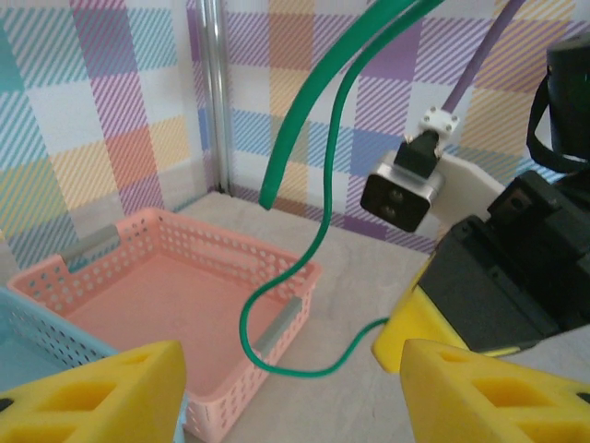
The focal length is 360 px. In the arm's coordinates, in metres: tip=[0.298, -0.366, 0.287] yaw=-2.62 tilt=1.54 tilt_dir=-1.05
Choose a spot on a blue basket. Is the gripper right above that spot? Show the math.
Blue basket: at (41, 345)
Where the gripper would land: below the picture
Error right in the picture ≈ -0.262 m
Error up in the picture ≈ 0.212 m
Picture right, in the arm's axes = (cos(yaw), sin(yaw)) = (cos(-2.62), sin(-2.62)) = (-0.867, -0.498)
Picture up, in the arm's axes = (-sin(yaw), cos(yaw)) = (0.498, -0.867)
Move = error right * picture right + error up * picture up = -0.262 * (-0.867, -0.498) + 0.212 * (0.498, -0.867) = (0.333, -0.053) m
Goal = tip + move = (0.298, -0.366) + (0.333, -0.053) = (0.631, -0.419) m
Length of the move = sqrt(0.333^2 + (-0.053)^2) = 0.337 m
Lined up (within 0.02 m)? 0.337 >= 0.02, so no
